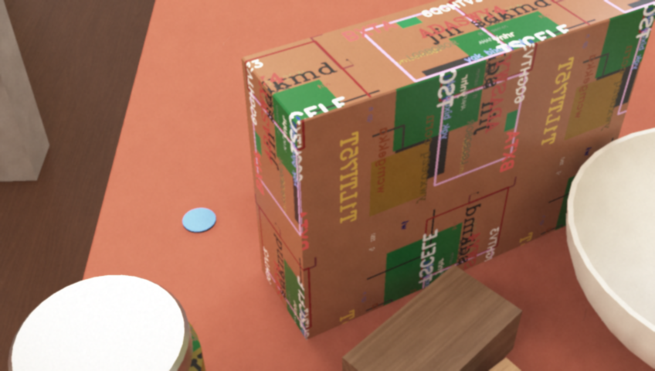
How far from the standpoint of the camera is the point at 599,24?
1.361 ft

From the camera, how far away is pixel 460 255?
0.48 m

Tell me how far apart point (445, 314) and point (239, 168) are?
211mm

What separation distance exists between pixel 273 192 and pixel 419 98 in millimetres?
95

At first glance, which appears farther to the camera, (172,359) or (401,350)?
(401,350)

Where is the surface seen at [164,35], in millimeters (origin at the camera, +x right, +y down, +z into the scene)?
(-148, -136, 712)

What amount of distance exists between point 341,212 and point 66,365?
158 mm

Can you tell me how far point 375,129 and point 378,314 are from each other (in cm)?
14.1

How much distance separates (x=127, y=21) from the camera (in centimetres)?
252.9

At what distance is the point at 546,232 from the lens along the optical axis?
1.703 feet

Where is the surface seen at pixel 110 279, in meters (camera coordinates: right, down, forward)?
(-0.093, 0.040, 0.337)

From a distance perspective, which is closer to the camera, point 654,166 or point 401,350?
point 401,350

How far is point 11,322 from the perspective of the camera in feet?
5.34

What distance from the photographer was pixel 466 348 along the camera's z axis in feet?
1.35

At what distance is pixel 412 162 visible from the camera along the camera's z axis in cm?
40.8

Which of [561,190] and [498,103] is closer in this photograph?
[498,103]

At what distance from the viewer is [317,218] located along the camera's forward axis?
398mm
